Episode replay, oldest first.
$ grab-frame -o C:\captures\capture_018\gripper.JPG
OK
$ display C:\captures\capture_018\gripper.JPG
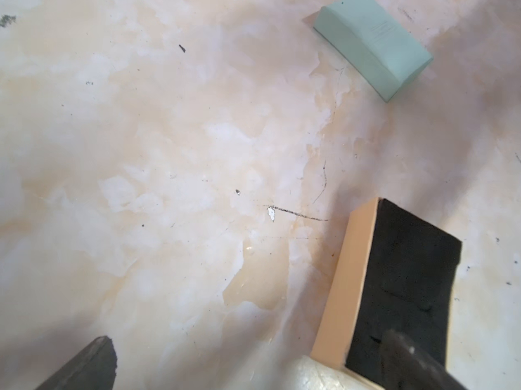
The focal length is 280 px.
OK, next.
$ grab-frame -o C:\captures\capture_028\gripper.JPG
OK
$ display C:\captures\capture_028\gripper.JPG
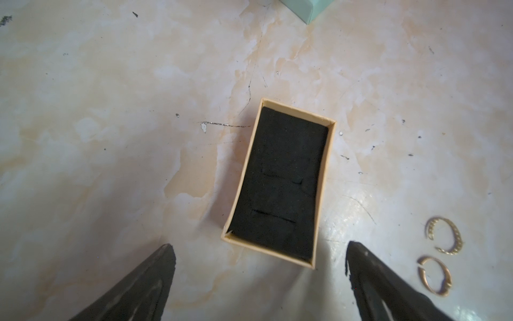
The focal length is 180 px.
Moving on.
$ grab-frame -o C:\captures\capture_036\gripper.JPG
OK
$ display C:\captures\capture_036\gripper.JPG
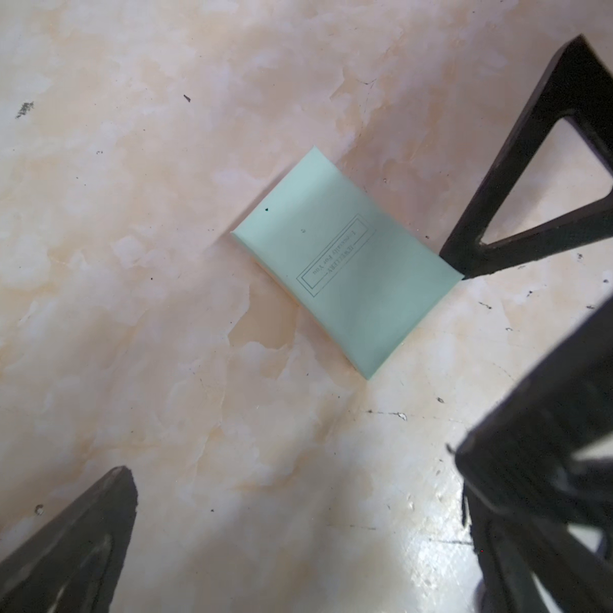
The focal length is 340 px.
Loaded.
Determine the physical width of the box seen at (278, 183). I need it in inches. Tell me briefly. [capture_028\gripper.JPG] Around 1.8 inches, I'd say.
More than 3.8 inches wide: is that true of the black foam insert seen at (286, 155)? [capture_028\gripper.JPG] no
